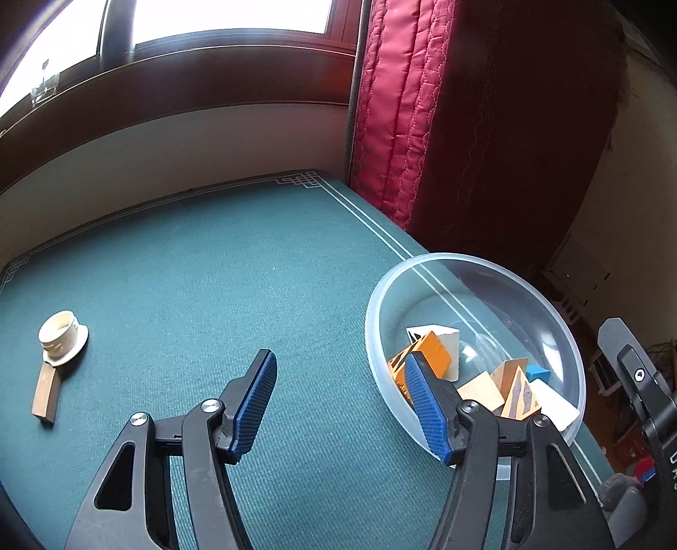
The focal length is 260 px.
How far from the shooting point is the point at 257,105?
13.90 inches

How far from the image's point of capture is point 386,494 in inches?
4.82

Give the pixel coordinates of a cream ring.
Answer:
(62, 336)

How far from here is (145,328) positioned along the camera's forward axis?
187 mm

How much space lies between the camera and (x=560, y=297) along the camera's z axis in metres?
1.371

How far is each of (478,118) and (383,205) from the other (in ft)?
0.647

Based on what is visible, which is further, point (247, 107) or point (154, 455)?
point (247, 107)

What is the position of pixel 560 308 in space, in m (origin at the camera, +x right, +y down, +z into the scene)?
(1.542, 0.149, 1.317)

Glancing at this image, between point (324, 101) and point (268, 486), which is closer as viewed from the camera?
point (268, 486)

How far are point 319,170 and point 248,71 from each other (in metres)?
0.254

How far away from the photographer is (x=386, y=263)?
29.4 centimetres

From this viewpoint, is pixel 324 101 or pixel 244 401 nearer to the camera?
pixel 244 401

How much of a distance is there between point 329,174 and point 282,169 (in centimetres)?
9.4

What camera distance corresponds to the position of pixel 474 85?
21.2 centimetres

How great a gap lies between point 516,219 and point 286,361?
21.99 inches

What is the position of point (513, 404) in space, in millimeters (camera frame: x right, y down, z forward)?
(121, 82, 137)

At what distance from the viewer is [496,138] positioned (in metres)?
0.277

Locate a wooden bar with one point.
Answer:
(45,391)

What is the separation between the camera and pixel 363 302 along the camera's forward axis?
0.803ft
